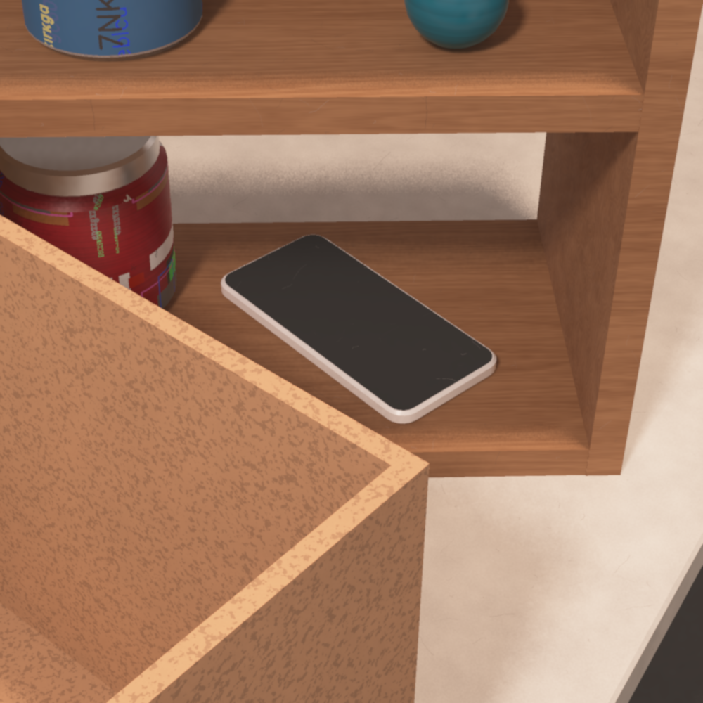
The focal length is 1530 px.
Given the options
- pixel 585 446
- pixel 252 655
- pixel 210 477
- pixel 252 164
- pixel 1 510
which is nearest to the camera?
pixel 252 655

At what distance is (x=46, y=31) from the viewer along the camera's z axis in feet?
2.010

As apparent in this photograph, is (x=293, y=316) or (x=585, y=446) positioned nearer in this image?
(x=585, y=446)

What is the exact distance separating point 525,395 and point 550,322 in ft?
0.200

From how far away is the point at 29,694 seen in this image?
0.627 meters

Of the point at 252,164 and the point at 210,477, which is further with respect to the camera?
the point at 252,164

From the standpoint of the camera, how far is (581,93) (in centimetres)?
60.2

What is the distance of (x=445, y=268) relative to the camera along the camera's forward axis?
0.834m

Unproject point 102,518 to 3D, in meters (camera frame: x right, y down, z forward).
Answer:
(-0.091, 0.061, 0.558)

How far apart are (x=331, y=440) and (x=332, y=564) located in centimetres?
4.5

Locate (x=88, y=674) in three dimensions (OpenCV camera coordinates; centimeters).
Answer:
(-10.9, 13.5, 63.6)

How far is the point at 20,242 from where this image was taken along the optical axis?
1.646 feet

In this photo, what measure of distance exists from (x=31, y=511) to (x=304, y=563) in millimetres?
231

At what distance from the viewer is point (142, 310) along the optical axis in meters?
0.475

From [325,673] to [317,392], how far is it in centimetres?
33.2

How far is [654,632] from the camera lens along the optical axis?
0.666m

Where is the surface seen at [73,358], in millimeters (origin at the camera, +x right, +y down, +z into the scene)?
(-94, 2, 513)

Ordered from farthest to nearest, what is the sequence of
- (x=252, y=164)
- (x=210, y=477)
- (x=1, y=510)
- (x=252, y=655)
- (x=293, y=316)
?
(x=252, y=164), (x=293, y=316), (x=1, y=510), (x=210, y=477), (x=252, y=655)

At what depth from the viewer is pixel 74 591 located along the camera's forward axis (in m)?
0.607

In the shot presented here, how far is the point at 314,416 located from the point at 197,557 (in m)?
0.109

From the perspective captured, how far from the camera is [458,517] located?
712mm

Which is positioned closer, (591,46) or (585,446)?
(591,46)

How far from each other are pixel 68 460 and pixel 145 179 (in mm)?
227
